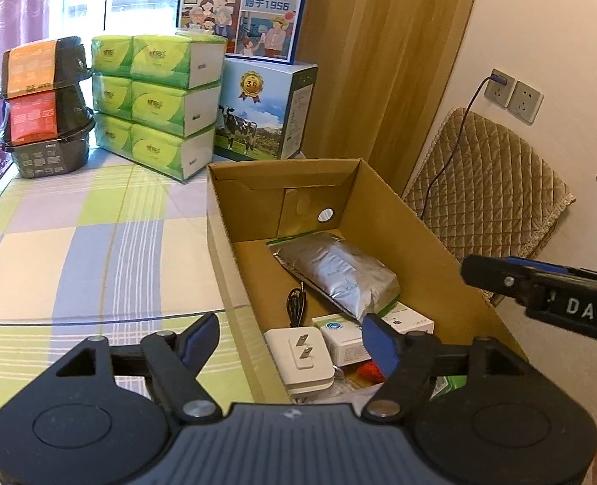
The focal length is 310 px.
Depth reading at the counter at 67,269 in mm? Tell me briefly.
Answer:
The counter at 67,269 sits about 340 mm away.
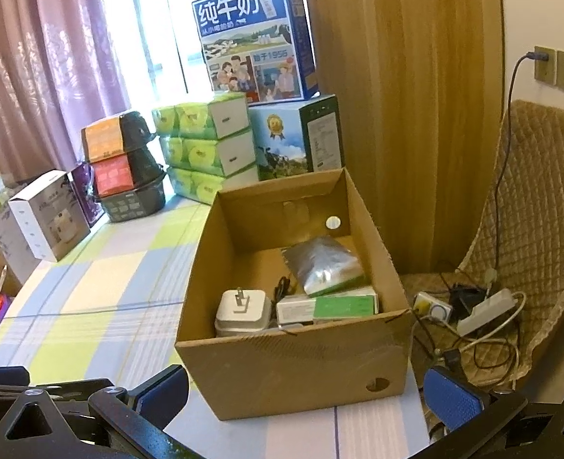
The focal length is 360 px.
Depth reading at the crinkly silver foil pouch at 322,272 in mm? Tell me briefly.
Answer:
The crinkly silver foil pouch at 322,272 sits about 470 mm away.
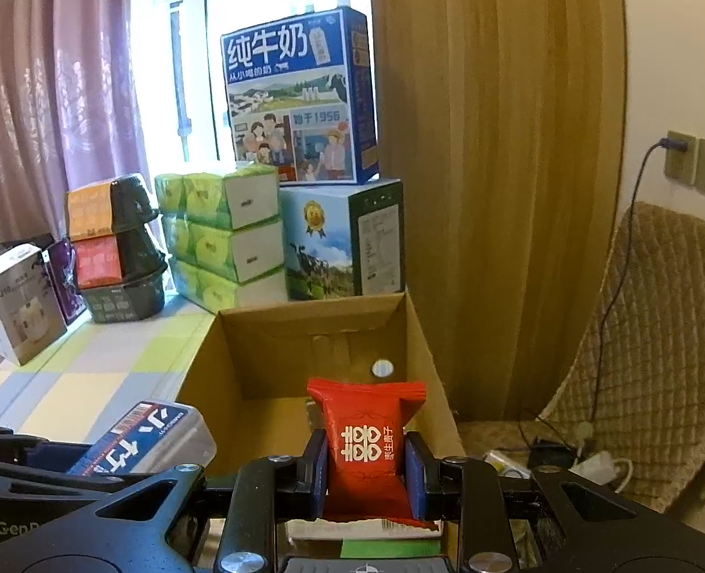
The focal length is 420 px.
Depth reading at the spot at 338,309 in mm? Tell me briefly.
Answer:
The spot at 338,309 sits about 461 mm away.
